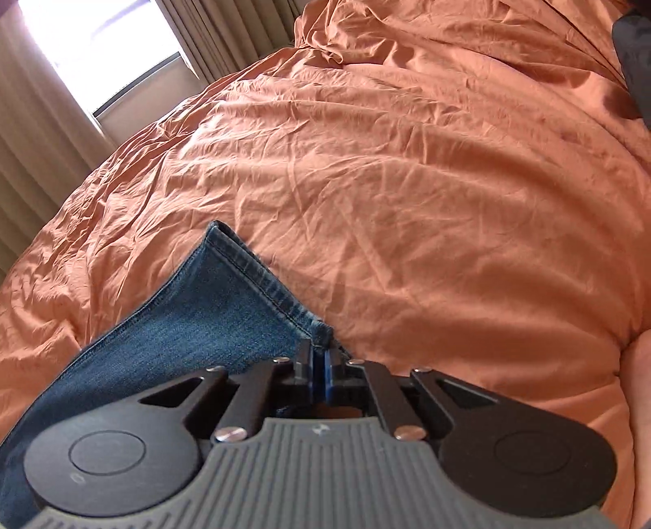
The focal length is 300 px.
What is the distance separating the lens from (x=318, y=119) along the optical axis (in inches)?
12.67

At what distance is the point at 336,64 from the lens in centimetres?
46.1

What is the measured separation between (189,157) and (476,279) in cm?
44.4

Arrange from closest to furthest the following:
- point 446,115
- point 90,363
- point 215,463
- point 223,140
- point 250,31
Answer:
point 215,463 → point 90,363 → point 446,115 → point 223,140 → point 250,31

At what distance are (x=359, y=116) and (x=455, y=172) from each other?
0.425 feet

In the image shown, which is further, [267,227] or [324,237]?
[267,227]

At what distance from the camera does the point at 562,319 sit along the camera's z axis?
0.128 metres

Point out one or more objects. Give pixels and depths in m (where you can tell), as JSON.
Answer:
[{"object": "jeans", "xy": [228, 301], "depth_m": 0.210}, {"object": "wrinkled orange bedsheet", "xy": [407, 162], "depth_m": 0.229}, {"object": "window", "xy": [101, 53]}]

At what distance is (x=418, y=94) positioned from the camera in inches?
11.61

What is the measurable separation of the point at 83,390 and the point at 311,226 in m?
0.239

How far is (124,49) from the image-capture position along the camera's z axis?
1004mm

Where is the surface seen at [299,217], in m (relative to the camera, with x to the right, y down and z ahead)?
(-0.020, -0.045, 0.237)

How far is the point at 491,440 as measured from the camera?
50 millimetres

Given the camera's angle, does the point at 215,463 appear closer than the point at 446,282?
Yes

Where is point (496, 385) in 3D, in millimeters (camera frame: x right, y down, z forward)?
(87, 56, 128)

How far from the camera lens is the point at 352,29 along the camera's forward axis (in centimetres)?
44.7

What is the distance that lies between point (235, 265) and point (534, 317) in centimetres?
20.5

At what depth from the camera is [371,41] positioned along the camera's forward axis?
42.4 cm
